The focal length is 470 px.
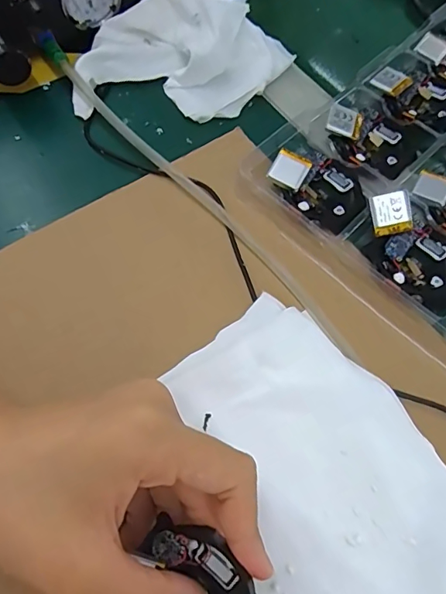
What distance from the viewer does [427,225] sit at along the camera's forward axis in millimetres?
273

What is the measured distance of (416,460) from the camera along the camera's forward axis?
21.7 centimetres

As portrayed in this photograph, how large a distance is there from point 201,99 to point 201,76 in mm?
16

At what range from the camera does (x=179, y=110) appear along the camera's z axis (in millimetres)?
326

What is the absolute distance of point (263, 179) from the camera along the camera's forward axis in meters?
0.286

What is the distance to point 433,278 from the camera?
0.266 m

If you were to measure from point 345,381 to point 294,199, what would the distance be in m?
0.115

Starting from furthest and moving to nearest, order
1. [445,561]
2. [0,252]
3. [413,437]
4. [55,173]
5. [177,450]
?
[55,173], [0,252], [413,437], [445,561], [177,450]

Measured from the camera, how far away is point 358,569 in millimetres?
201

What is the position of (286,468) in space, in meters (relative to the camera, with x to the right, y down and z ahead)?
(0.029, 0.080, 0.219)

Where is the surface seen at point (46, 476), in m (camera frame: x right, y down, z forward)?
(-0.058, 0.060, 0.157)

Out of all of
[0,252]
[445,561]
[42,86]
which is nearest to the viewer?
[445,561]

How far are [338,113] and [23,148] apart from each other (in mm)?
212

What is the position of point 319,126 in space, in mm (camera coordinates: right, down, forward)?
(64, -114, 306)

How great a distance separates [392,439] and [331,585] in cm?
6.7

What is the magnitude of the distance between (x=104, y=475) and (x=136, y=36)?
32.1 cm

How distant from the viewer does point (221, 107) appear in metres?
0.327

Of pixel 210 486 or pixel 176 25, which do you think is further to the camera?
pixel 176 25

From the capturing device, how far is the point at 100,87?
1.099ft

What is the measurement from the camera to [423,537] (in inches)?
8.01

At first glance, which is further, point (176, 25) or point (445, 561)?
point (176, 25)
